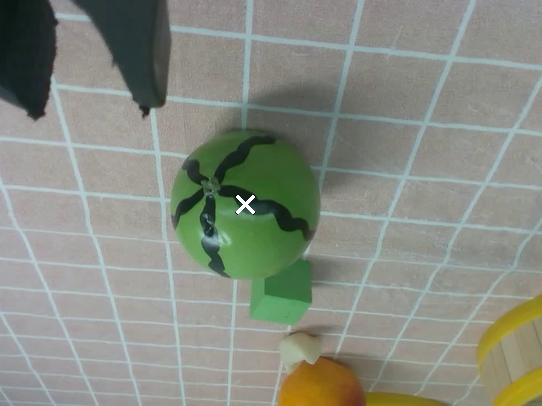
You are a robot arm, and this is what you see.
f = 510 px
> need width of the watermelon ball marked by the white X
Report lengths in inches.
~2.8 inches
